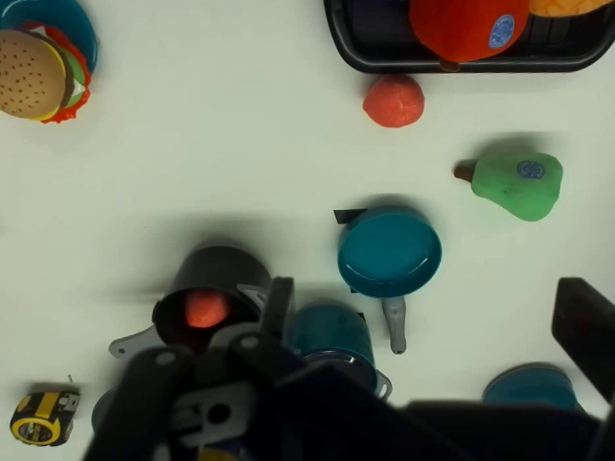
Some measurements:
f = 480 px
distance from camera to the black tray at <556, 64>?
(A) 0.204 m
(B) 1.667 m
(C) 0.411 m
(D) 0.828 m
C
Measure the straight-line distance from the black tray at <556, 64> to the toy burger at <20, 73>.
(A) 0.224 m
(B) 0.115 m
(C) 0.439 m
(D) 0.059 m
C
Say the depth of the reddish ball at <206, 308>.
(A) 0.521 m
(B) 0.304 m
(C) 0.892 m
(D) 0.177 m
A
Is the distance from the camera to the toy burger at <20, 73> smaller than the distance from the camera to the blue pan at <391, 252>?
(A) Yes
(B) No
A
